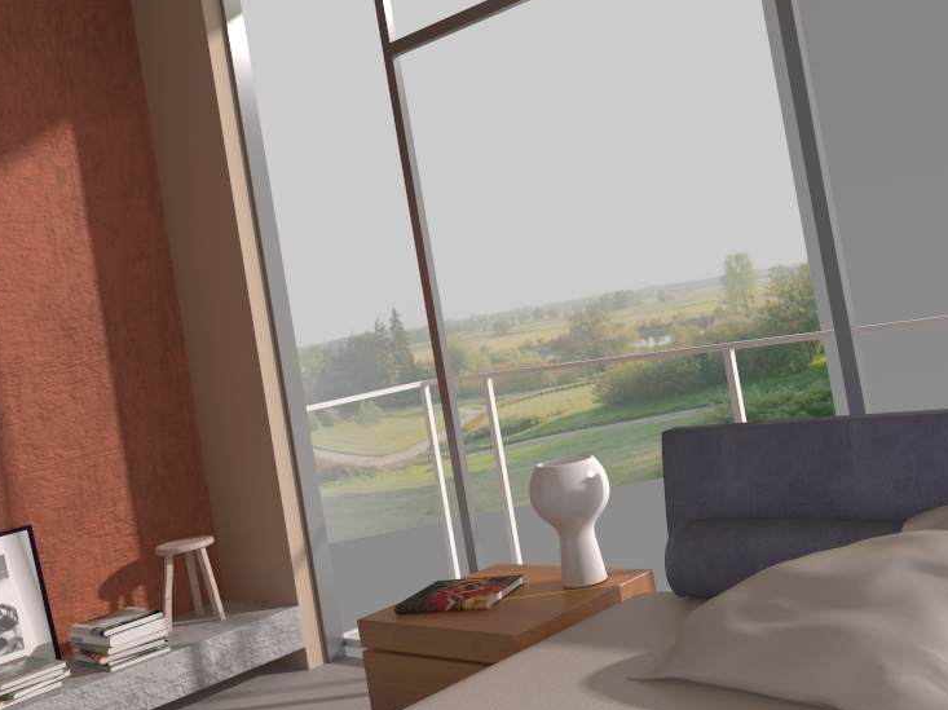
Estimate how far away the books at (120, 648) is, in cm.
446.7
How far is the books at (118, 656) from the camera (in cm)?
446.9
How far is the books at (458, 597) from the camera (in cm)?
323.5
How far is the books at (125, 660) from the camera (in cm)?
446.4
